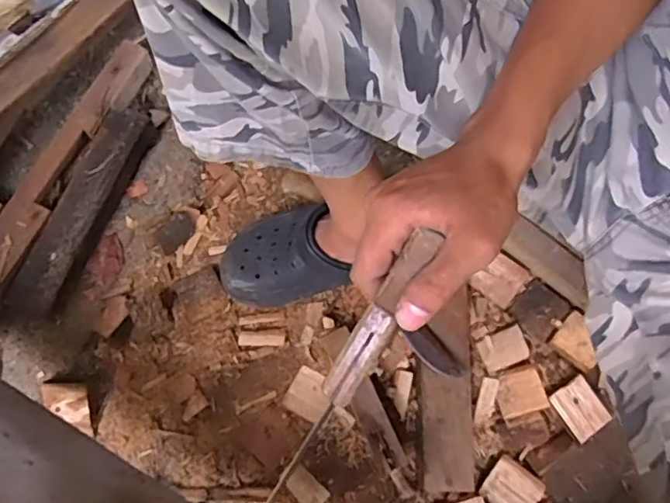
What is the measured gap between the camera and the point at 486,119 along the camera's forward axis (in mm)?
359

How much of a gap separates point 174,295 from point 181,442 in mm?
192

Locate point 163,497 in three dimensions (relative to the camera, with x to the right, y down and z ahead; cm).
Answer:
(-19.4, 27.8, 68.4)

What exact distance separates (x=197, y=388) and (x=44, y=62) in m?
0.495

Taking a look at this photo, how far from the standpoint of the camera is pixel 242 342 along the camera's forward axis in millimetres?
793

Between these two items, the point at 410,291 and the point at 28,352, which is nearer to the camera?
the point at 410,291

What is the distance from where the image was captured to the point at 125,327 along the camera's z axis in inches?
31.95

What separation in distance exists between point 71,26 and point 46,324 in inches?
16.70

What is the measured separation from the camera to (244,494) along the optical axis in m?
0.755

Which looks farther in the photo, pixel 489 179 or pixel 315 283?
pixel 315 283

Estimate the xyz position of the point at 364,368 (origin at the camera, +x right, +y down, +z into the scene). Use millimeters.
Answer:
(17, 67, 349)

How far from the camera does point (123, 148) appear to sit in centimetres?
84.3

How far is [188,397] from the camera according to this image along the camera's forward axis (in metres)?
0.776

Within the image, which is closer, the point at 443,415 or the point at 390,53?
the point at 390,53

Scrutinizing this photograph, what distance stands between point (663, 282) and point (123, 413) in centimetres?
64.1

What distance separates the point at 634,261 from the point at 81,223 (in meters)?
0.672

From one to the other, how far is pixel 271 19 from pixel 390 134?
150 mm

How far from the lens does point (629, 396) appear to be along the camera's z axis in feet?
1.579

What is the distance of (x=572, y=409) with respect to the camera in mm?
773

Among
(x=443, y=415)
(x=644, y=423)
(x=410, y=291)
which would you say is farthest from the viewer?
(x=443, y=415)

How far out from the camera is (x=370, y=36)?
408 millimetres

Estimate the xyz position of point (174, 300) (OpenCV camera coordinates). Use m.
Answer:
(-0.215, 0.066, 0.810)

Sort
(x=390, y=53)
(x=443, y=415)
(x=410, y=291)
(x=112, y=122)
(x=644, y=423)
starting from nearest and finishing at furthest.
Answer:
(x=410, y=291)
(x=390, y=53)
(x=644, y=423)
(x=443, y=415)
(x=112, y=122)
